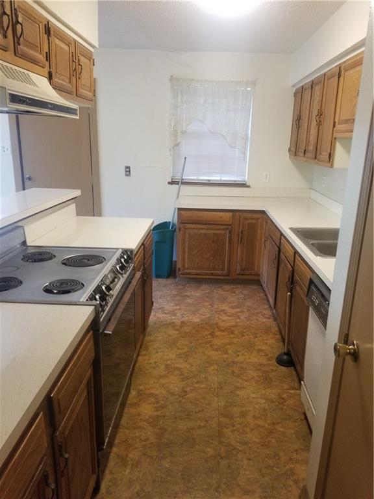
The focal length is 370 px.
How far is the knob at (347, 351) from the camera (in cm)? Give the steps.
Opposite edges: (333, 351), (359, 351)
Physical size ≈ 7.6 cm
Size in the image = 359 − 333 = 26 px
Distance = focal length × physical size / size in the image = 370 × 7.6 / 26 = 108.2 cm
